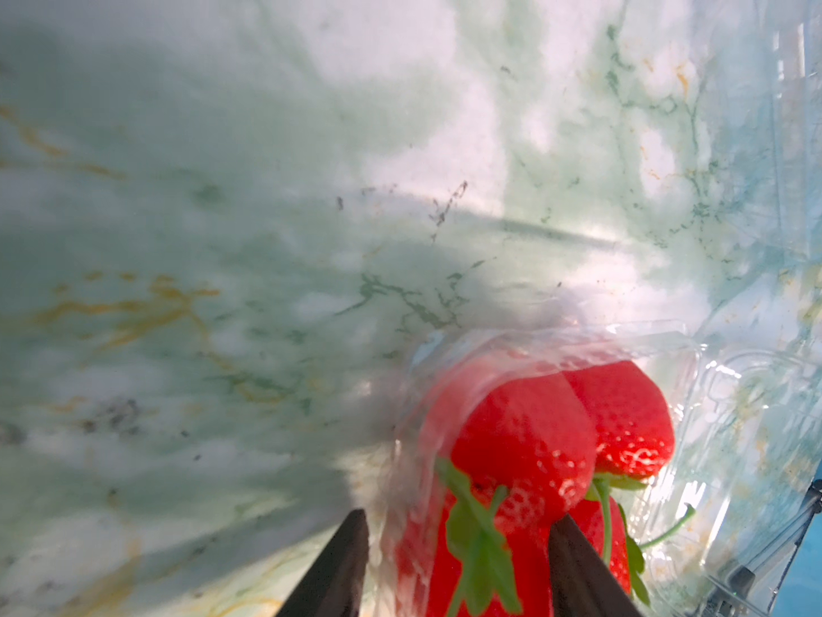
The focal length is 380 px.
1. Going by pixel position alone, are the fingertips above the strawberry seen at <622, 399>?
no
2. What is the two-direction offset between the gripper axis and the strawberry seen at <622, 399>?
right 49 mm, then up 20 mm
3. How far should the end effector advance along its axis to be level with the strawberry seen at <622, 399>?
24 mm
